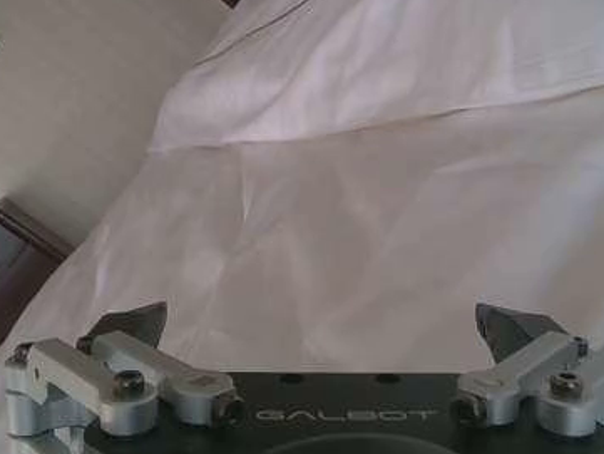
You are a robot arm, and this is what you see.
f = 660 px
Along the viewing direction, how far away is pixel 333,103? 21.0 inches
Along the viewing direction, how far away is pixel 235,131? 34.2 inches
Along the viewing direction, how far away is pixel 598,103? 11.0 inches
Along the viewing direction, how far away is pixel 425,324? 11.2 inches
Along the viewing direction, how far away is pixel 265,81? 28.6 inches
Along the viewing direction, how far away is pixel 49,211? 130.9 inches
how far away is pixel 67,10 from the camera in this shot 127.5 inches
